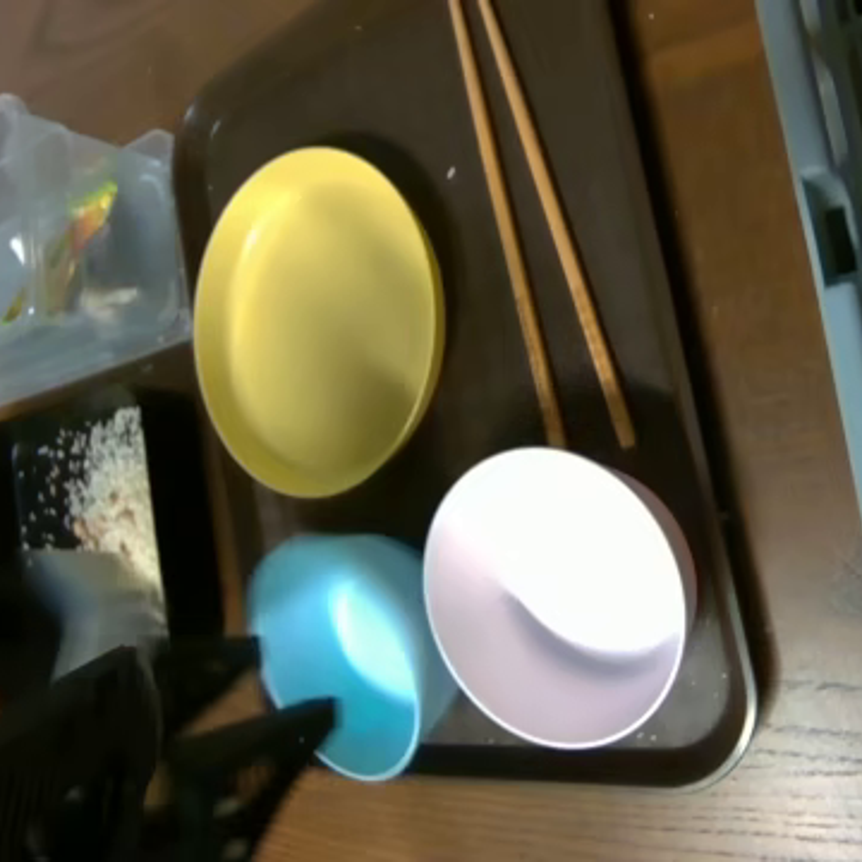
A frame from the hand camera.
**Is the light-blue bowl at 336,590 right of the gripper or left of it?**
I'm going with left.

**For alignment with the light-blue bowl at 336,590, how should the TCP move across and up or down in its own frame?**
You'd move 91 millimeters to the left and 169 millimeters down.

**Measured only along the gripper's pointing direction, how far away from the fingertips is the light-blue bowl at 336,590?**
I'd say 254 millimeters.

